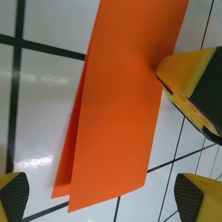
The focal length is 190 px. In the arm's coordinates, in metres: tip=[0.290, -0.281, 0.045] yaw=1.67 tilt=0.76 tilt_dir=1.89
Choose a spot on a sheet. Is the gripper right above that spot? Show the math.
Sheet: at (121, 93)
Where the gripper would land: (62, 154)
Error right in the image ≈ 0.052 m
Error up in the image ≈ 0.032 m
Image right, in the arm's axes = (cos(yaw), sin(yaw)) = (cos(1.67), sin(1.67)) = (-0.099, 0.995)
Image up, in the arm's axes = (-sin(yaw), cos(yaw)) = (-0.995, -0.099)
Move = error right · image right + error up · image up = 0.052 · (-0.099, 0.995) + 0.032 · (-0.995, -0.099) = (-0.037, 0.049) m
New position = tip + move = (0.290, -0.281) + (-0.037, 0.049) = (0.253, -0.232) m
Distance to move = √((-0.037)² + 0.049²) = 0.061 m
Lined up (within 0.02 m)? 0.061 ≥ 0.02, so no
